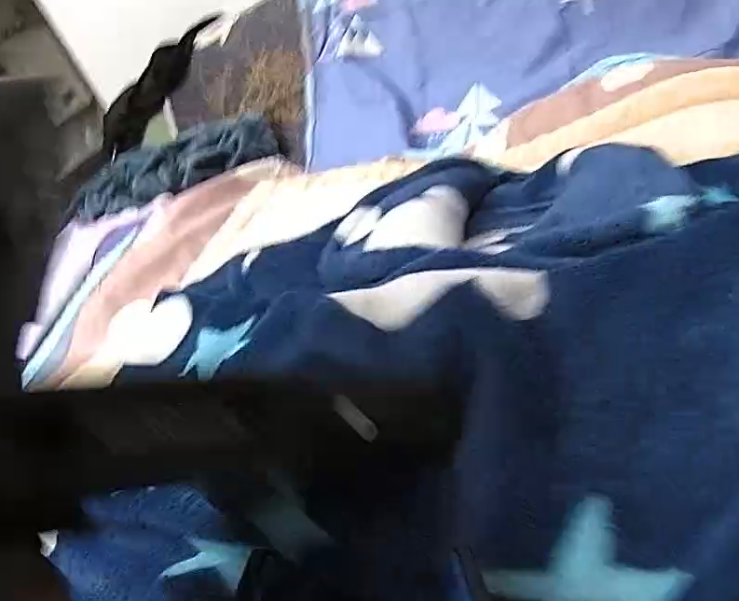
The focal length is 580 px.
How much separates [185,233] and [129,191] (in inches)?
18.63

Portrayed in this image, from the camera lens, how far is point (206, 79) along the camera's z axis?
1274 mm

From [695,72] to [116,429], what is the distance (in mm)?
547

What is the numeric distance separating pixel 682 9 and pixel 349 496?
2.900 ft

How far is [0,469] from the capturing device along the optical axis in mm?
75

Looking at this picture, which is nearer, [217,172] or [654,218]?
[654,218]

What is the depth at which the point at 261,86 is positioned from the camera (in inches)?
47.03

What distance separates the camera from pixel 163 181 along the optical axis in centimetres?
111.9

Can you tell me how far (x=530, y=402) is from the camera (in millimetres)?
150

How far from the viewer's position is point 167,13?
4.739 ft

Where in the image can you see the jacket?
[698,390]

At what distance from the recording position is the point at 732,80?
41.0 centimetres

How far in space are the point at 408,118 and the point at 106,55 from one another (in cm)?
129.5

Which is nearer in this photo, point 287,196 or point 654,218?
point 654,218

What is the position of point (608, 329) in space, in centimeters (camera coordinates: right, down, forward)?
(6.9, 0.6, 15.6)

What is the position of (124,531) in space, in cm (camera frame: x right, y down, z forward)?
(-11.0, 9.8, 22.3)

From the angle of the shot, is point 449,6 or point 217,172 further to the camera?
point 217,172

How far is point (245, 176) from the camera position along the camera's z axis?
846 millimetres
